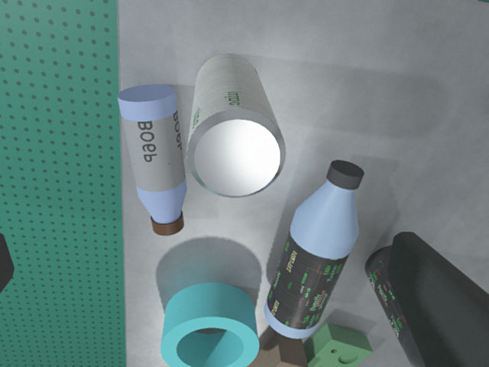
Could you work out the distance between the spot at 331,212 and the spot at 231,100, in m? 0.168
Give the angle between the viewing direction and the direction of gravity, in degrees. 32
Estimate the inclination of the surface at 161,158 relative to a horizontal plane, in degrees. 20
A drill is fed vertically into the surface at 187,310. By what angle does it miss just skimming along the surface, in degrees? 0
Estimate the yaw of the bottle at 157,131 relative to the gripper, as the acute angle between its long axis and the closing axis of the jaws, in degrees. 89
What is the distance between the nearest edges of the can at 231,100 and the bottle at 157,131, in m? 0.015
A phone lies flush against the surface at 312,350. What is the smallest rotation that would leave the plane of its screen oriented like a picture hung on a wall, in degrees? 0
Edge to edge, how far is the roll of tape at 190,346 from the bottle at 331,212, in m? 0.016
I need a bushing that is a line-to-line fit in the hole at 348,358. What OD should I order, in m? 0.027
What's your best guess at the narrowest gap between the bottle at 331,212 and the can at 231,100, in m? 0.081
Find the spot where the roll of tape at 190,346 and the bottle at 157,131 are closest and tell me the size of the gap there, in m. 0.103
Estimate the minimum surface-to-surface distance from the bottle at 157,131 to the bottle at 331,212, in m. 0.102
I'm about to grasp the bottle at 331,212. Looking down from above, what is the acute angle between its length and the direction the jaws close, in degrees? 78
